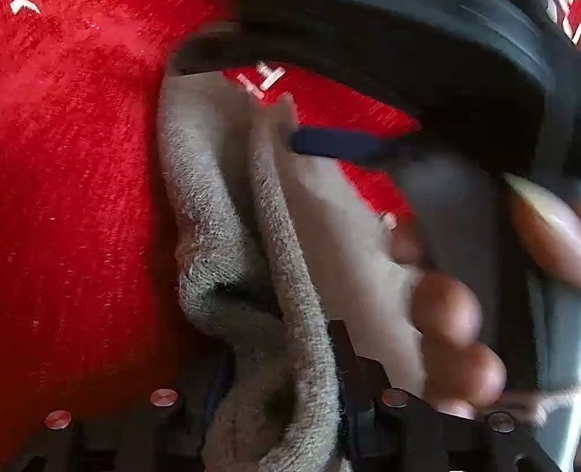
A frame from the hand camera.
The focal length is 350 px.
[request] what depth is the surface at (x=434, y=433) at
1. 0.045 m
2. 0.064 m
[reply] 2
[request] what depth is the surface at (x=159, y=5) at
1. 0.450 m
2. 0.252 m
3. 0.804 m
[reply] 2
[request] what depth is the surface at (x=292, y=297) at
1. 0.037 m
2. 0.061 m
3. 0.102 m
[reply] 3
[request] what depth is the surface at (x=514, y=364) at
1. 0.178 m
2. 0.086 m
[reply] 2
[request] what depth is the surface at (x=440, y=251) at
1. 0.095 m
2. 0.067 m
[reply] 1
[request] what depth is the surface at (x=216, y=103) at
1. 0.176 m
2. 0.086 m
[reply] 1
